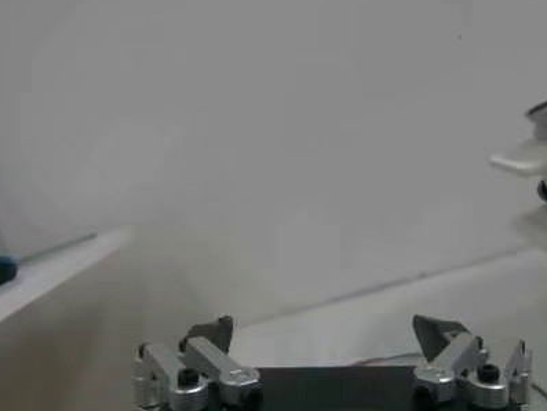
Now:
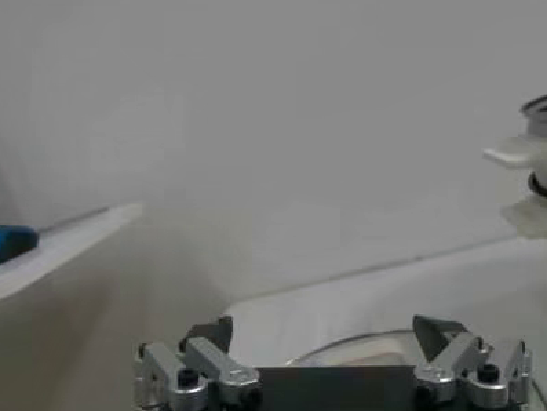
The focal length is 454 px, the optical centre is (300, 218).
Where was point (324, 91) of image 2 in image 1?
[317, 105]
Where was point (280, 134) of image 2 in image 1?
[273, 151]
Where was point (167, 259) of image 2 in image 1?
[159, 285]
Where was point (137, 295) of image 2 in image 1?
[129, 324]
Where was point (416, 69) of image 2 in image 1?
[411, 79]
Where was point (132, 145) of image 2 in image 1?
[120, 167]
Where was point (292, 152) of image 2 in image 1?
[287, 169]
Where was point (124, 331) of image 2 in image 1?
[116, 363]
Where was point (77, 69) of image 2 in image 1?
[62, 91]
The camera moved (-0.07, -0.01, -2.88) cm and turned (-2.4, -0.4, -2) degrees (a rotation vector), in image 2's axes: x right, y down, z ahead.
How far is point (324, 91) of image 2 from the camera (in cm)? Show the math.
In image 1: (317, 105)
Lens distortion: small
Corrected for the turn = (317, 105) rotated by (2.4, 0.4, 2) degrees = (325, 85)
Parallax in y = 85 − 91 = -6 px, too small to triangulate
Depth ≈ 67.2 cm
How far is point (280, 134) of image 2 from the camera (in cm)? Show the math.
In image 1: (273, 151)
Lens distortion: small
Corrected for the turn = (273, 151) rotated by (2.4, 0.4, 2) degrees = (279, 131)
Parallax in y = 131 − 134 = -3 px, too small to triangulate
Depth ≈ 69.1 cm
